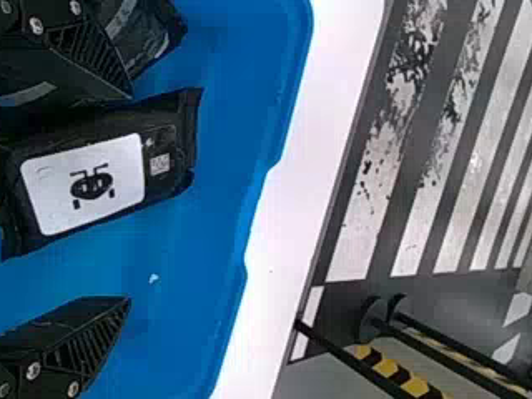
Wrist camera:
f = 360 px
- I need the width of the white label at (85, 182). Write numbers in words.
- seven centimetres
